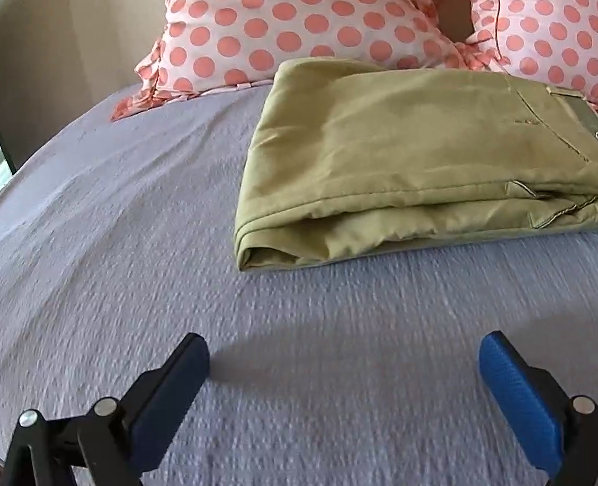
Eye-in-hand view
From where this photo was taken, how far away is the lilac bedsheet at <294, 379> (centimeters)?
The lilac bedsheet at <294, 379> lies at roughly 10.7 centimeters from the camera.

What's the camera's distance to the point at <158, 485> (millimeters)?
From the viewpoint of this photo, the point at <158, 485> is 80 millimeters away.

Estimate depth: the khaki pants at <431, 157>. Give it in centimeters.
From where the picture was taken, the khaki pants at <431, 157> is about 16.0 centimeters away.

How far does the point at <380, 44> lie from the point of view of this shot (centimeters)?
Relative to the camera, the point at <380, 44> sits at a depth of 33.2 centimeters.

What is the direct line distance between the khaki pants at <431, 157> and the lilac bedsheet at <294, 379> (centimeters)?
A straight line from the khaki pants at <431, 157> to the lilac bedsheet at <294, 379> would be 13.0 centimeters long.

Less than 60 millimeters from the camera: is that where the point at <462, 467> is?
No

